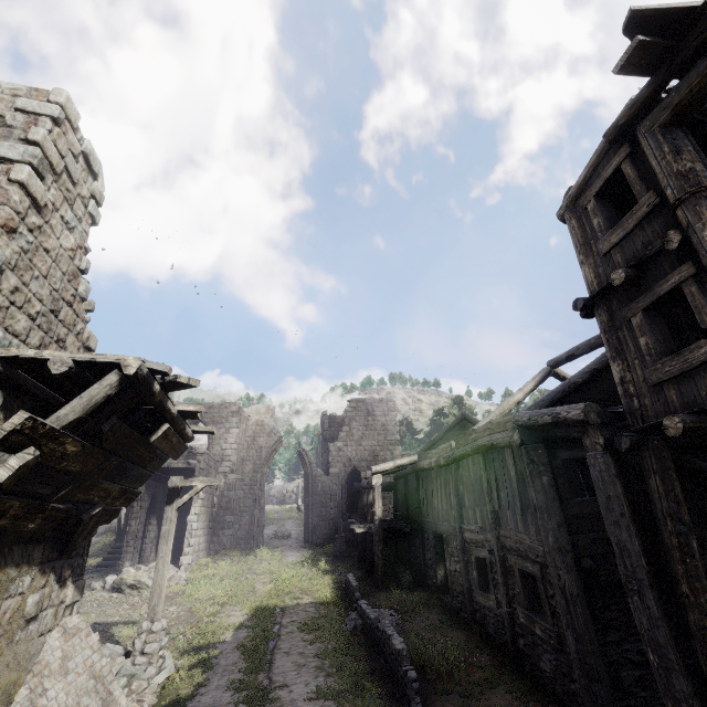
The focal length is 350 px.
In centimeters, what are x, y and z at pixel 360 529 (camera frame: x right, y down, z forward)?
(34, 829, 1664)

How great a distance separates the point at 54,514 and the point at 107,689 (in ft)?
14.2

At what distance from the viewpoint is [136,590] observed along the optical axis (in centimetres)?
1603

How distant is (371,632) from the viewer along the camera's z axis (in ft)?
33.8

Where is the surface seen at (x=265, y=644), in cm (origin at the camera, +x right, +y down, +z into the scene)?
(-253, 840, 1020)

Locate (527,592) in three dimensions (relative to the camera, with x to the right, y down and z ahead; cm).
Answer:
(426, 586, 866)

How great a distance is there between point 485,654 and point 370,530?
8.33 meters

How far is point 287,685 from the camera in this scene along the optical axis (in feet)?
26.4

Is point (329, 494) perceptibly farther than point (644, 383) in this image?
Yes

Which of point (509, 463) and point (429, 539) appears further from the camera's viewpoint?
point (429, 539)

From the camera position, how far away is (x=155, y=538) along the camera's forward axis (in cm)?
2284

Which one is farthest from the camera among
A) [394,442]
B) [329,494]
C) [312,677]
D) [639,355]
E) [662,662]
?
[394,442]

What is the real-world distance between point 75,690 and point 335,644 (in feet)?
19.8

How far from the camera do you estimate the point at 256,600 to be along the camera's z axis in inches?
543

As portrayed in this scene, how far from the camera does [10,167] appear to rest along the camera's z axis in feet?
18.3

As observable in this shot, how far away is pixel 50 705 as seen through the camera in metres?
6.32

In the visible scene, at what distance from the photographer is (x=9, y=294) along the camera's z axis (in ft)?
17.7

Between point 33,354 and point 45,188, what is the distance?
10.2 ft

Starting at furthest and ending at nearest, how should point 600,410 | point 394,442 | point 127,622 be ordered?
point 394,442
point 127,622
point 600,410

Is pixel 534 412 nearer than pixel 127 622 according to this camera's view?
Yes

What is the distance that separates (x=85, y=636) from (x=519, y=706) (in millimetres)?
9070

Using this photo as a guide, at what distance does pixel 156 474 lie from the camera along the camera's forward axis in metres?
22.9

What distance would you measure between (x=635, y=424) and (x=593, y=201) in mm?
4679
